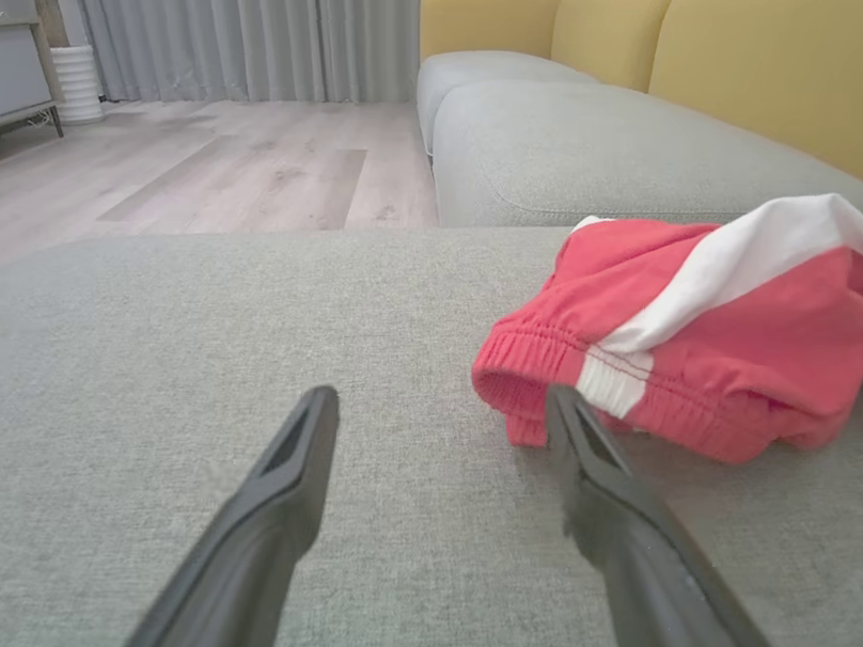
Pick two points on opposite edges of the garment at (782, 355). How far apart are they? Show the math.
Actual size ≈ 7.6 cm
Opposite edges: (773, 200), (788, 442)
Apparent size = √((788 − 773)² + (442 − 200)²) = 242 px
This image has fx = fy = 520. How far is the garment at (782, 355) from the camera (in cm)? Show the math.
Depth = focal length × actual size / apparent size = 520 × 7.6 / 242 = 16.3 cm
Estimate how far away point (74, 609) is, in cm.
15.3
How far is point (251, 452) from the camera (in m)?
0.201
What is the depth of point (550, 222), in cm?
60.1
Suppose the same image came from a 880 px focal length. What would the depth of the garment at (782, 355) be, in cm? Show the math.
Depth = focal length × actual size / apparent size = 880 × 7.6 / 242 = 27.6 cm
